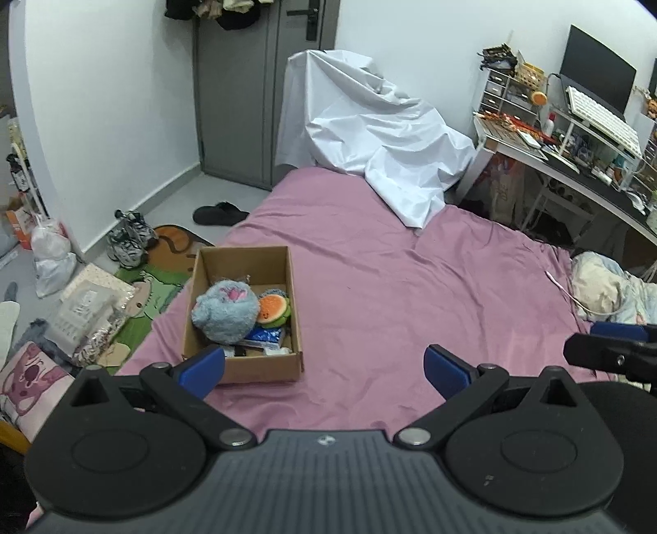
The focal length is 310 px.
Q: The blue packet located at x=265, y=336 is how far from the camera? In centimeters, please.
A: 42.5 centimeters
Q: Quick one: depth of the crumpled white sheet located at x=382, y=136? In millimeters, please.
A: 879 millimeters
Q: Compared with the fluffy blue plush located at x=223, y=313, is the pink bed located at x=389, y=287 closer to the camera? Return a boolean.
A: false
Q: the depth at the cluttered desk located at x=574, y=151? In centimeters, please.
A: 73.2 centimeters
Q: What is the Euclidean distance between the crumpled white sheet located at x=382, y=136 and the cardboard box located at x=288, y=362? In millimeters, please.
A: 780 millimeters
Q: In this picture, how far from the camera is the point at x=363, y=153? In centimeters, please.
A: 84.1 centimeters
